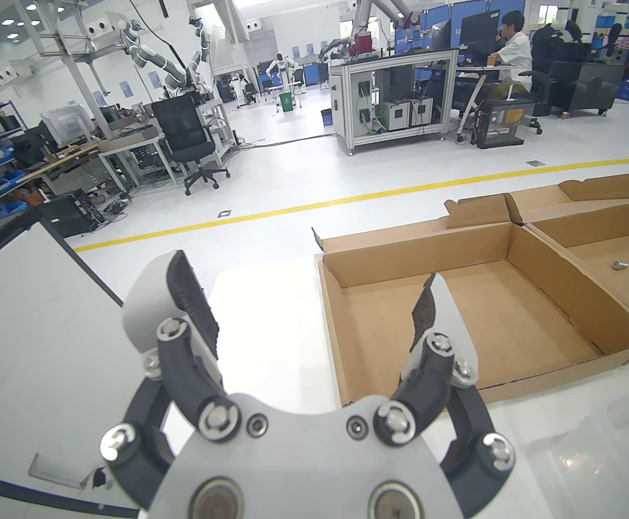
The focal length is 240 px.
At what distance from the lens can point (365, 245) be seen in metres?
0.388

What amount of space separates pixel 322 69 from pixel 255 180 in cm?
419.3

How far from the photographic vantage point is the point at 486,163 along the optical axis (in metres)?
2.240

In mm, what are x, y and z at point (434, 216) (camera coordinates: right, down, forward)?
(970, -351, 1754)

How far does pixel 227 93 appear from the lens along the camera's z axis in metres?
5.520

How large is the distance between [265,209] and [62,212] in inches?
98.42

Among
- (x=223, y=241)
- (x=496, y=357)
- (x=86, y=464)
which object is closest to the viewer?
(x=496, y=357)

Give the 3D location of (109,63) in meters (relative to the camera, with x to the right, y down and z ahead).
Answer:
(-3.200, -3.250, 3.452)

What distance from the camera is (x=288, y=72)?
5.063 m

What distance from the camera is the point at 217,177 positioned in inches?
130.49

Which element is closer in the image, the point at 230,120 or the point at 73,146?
the point at 73,146

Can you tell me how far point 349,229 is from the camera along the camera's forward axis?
6.004ft

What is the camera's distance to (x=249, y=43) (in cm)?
485.6

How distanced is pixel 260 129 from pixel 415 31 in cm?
299.1

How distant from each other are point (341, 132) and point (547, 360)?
3349mm

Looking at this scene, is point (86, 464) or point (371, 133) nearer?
point (86, 464)

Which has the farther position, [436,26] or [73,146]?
[73,146]

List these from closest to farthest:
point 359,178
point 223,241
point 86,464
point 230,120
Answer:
point 86,464, point 223,241, point 359,178, point 230,120

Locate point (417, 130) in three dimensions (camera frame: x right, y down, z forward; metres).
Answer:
(1.391, -1.650, 2.856)

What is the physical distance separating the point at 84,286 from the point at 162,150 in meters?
3.475

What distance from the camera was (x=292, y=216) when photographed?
2.109 meters

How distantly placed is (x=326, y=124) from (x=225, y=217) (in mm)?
3083

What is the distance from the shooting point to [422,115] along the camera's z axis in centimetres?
280.7
